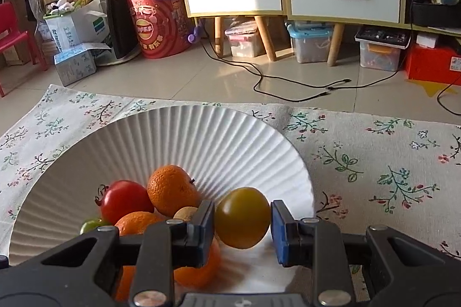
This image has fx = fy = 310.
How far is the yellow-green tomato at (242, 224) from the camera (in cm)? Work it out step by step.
Real size ~ 2.8 cm
Edge pixels: (242, 187), (242, 248)
Apparent size = 248 - 187 = 61 px
Distance from the camera = focal length * real size / apparent size = 310 * 2.8 / 61 = 14.2 cm
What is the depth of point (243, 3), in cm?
103.7
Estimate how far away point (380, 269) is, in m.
0.070
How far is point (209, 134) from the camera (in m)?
0.249
